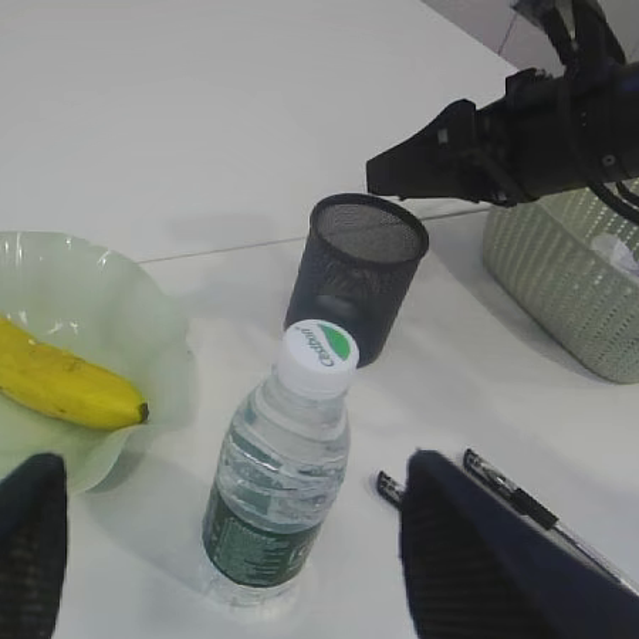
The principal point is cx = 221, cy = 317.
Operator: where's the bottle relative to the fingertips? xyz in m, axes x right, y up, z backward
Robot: (0.023, -0.029, -0.180)
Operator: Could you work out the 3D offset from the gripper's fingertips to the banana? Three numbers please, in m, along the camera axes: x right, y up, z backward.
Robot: (-0.119, -0.002, -0.308)
